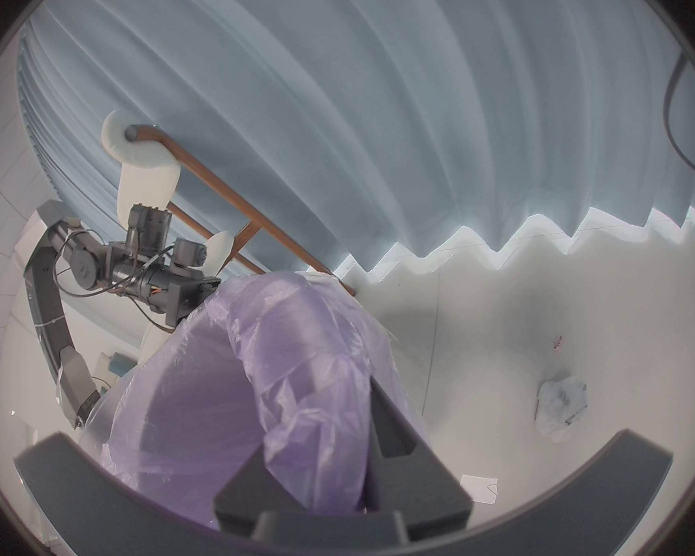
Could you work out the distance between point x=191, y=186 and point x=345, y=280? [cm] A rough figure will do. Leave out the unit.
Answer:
64
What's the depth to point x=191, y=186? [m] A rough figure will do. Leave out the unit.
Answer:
0.54
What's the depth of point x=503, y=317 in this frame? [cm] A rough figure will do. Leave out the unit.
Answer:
39
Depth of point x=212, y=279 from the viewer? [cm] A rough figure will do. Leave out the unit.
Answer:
25
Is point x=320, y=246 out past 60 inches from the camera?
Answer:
No.
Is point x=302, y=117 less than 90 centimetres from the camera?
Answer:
Yes.
